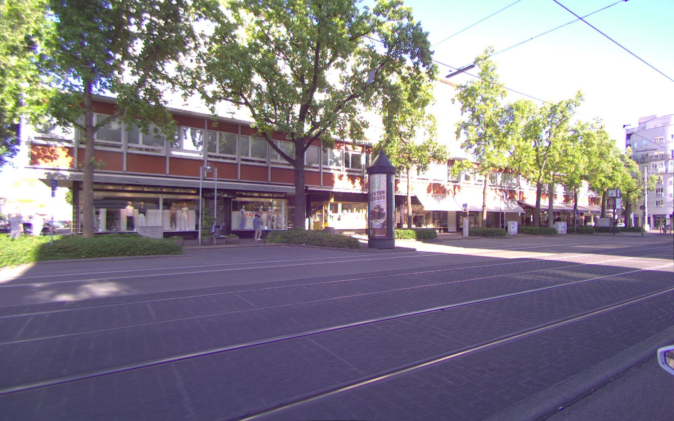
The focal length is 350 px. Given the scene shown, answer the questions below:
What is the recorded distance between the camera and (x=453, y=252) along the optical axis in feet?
53.6

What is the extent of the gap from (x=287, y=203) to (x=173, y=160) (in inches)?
499

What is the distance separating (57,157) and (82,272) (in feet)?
39.9

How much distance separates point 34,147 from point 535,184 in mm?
43484

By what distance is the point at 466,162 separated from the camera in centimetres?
3202

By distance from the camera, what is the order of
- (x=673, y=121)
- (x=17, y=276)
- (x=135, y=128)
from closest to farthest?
1. (x=17, y=276)
2. (x=135, y=128)
3. (x=673, y=121)

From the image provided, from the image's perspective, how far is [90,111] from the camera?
15.7 metres

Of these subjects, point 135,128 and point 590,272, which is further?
point 135,128

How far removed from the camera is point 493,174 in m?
41.8

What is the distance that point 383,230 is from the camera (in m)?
19.1

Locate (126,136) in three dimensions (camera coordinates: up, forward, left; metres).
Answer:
(4.32, 20.24, 12.49)

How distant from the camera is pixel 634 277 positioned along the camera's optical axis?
8.52 meters

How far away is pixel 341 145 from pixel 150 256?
18882 millimetres

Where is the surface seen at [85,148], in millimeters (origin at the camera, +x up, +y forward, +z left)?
(3400, 19016, 14009)

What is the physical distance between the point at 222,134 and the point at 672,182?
328 feet

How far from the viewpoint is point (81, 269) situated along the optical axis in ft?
35.5

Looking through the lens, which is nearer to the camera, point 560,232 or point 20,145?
point 20,145

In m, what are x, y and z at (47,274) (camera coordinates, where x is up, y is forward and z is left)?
(-1.64, 9.60, 8.11)

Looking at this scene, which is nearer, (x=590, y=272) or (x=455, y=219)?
(x=590, y=272)

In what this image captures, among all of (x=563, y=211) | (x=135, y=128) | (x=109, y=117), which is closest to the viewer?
(x=109, y=117)

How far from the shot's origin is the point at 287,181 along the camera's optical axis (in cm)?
2625

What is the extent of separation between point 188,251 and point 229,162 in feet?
33.0

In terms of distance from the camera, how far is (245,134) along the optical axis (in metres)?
24.5
